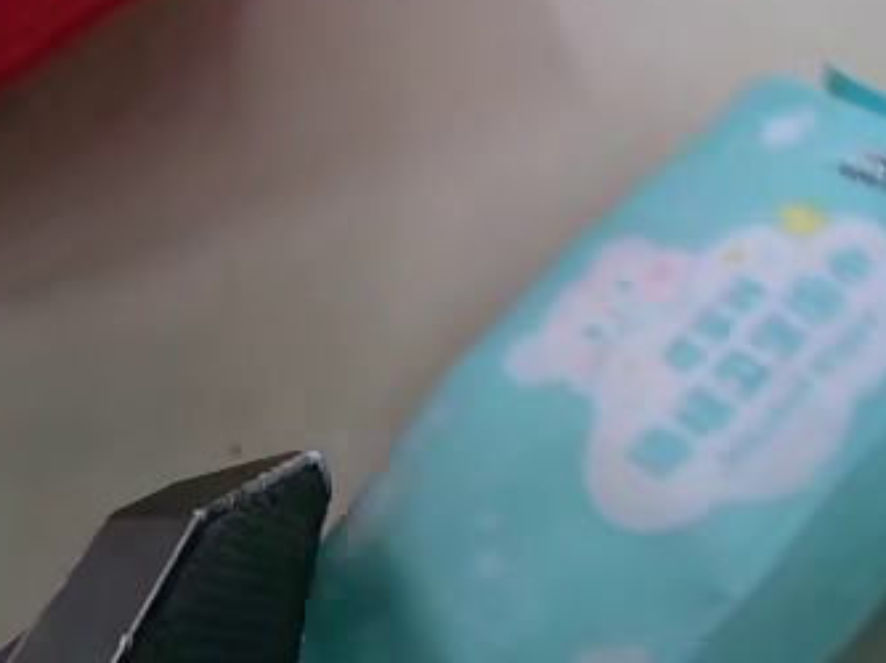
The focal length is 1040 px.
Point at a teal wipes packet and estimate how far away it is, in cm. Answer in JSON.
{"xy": [746, 409], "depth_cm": 9.6}
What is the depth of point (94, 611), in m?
0.065
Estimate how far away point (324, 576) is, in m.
0.095
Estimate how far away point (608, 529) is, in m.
0.092
